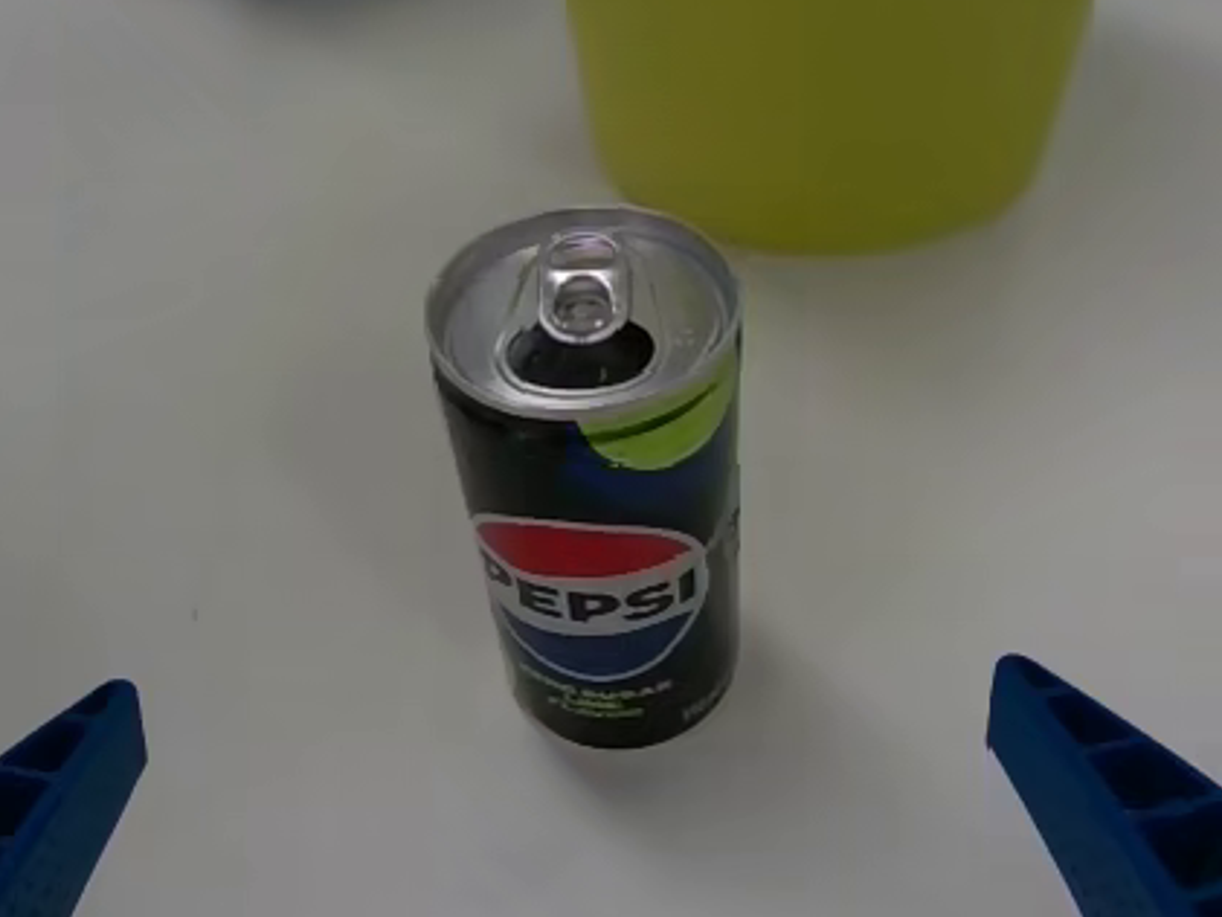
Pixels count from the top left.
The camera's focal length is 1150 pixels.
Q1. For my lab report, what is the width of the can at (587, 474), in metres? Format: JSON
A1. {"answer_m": 0.048}

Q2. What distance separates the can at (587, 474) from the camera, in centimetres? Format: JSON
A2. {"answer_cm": 17.8}

